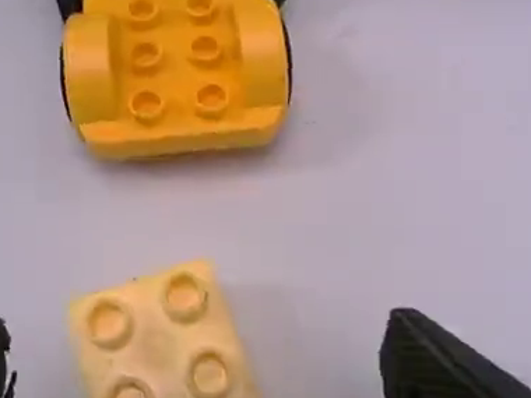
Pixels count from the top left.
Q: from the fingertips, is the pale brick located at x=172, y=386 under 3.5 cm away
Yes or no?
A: yes
